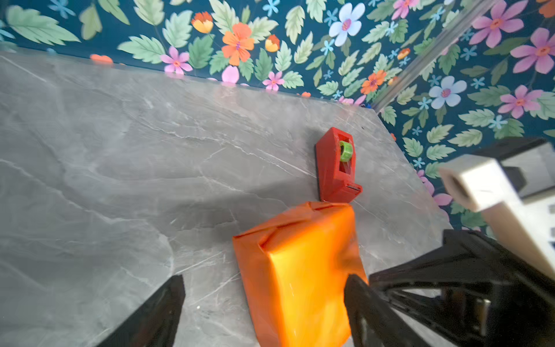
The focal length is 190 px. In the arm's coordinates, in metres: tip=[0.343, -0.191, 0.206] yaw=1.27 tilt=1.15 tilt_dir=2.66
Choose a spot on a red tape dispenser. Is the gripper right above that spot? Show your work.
Red tape dispenser: at (336, 156)
Going straight down, the gripper lands at: (204, 316)
Offset right in the image ≈ 0.206 m
Offset up in the image ≈ 0.251 m
Image right, in the arm's axes = (cos(yaw), sin(yaw)) = (cos(1.27), sin(1.27)) = (0.296, 0.955)
Image up, in the arm's axes = (-sin(yaw), cos(yaw)) = (-0.955, 0.296)
Move = offset right * image right + offset up * image up = 0.206 * (0.296, 0.955) + 0.251 * (-0.955, 0.296) = (-0.179, 0.271) m
Target = tip + move = (0.343, -0.191) + (-0.179, 0.271) = (0.164, 0.080) m
Length of the move = sqrt((-0.179)^2 + 0.271^2) = 0.325 m
Lined up (within 0.02 m)? 0.325 >= 0.02, so no
